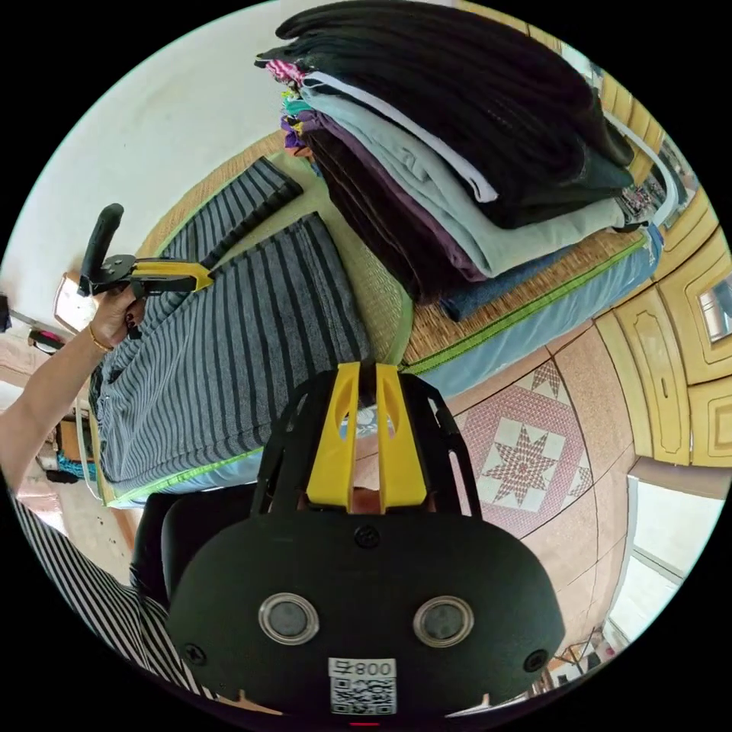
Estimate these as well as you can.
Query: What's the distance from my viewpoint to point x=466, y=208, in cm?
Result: Maybe 11.2 cm.
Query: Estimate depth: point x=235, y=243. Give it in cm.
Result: The camera is 29.1 cm from point x=235, y=243.
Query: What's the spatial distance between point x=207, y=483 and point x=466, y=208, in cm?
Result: My estimate is 50.6 cm.
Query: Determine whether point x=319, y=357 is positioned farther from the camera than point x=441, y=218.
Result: yes
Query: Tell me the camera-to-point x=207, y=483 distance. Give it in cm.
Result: Roughly 29.0 cm from the viewpoint.
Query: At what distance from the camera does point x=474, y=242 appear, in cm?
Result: Point x=474, y=242 sits about 11.8 cm away.
